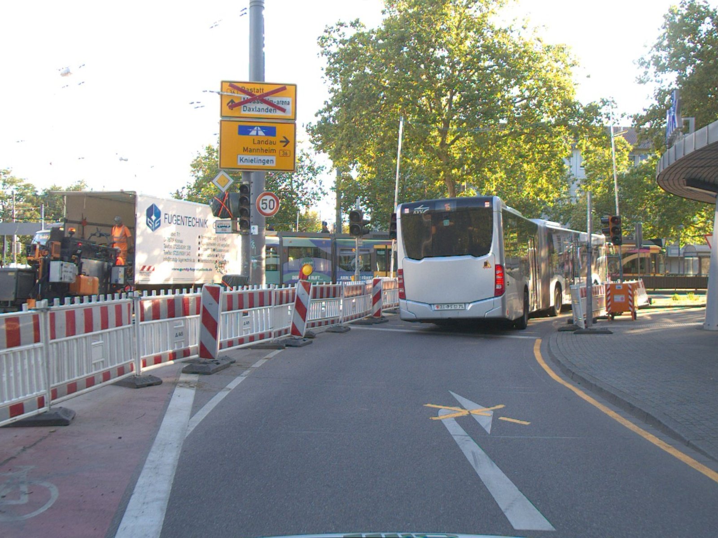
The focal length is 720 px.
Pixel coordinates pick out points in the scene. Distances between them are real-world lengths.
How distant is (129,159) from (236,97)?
1440 inches

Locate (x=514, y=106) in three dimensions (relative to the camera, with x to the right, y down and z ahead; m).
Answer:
(6.39, -6.38, 29.73)

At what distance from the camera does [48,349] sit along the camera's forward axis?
22.6 ft

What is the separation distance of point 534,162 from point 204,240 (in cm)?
1513

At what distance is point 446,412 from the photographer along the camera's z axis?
7.81m

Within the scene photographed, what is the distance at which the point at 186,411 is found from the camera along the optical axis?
7.49 m

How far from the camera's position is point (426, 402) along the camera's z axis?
8.30 m

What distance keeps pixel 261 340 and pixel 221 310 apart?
242 centimetres

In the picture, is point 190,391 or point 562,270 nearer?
point 190,391

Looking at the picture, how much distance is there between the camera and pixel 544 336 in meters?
17.2

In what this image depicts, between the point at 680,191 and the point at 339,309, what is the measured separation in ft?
28.3

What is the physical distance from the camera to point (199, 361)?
10524 millimetres

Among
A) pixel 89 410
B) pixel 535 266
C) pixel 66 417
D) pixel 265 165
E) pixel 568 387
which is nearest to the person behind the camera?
pixel 66 417

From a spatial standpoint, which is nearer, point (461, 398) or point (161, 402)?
point (161, 402)

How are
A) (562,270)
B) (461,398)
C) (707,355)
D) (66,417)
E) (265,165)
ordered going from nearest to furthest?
(66,417) < (461,398) < (707,355) < (265,165) < (562,270)

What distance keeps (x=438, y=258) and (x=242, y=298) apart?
5.69 metres

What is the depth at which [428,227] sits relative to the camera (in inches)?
643

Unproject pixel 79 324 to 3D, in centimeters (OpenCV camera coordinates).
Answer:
(-288, 55, 749)

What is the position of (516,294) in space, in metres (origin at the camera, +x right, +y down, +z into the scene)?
(3.42, 0.53, 15.70)

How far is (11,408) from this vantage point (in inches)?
248

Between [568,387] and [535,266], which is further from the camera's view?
[535,266]

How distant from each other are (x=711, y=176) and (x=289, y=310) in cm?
890

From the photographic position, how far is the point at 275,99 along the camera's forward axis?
1805 centimetres
